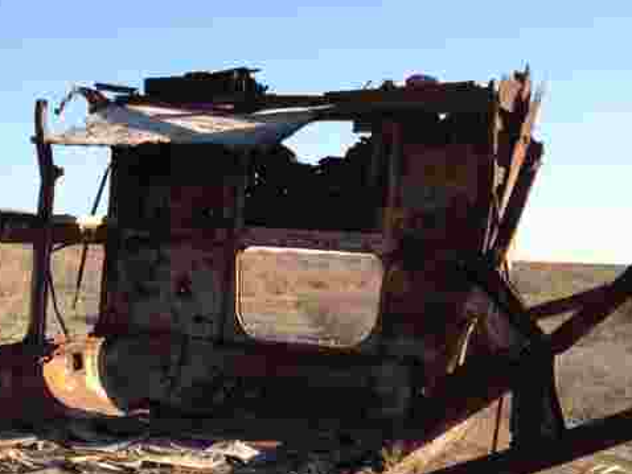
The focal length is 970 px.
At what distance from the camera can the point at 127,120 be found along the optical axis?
8519mm

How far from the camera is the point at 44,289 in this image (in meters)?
8.03

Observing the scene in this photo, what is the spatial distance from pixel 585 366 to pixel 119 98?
438 inches

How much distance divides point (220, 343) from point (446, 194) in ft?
7.72

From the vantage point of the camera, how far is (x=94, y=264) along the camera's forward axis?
140 ft

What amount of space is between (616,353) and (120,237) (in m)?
13.8

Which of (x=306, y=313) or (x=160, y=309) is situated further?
(x=306, y=313)

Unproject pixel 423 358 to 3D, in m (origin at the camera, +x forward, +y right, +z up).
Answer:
(8.11, 0.88, -1.01)

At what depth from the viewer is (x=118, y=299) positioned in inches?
352

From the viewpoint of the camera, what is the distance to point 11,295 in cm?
2547

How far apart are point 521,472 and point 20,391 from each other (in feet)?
14.5

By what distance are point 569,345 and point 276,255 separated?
213 ft

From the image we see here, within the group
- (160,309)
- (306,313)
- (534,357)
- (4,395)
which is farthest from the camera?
(306,313)

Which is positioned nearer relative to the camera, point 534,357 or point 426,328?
point 534,357

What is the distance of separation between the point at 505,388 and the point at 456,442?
253 centimetres

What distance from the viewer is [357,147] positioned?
8971 mm

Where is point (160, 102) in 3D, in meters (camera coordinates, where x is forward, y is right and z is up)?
(9.47, -1.52, 1.31)

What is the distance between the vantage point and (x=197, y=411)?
27.6 ft

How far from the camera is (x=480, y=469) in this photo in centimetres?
466

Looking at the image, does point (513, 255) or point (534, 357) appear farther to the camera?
point (513, 255)

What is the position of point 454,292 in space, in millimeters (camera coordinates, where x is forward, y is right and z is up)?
(8082, 1112, -462)

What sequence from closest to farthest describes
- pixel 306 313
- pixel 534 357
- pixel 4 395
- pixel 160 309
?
pixel 534 357 < pixel 4 395 < pixel 160 309 < pixel 306 313

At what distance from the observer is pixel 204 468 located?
6343mm
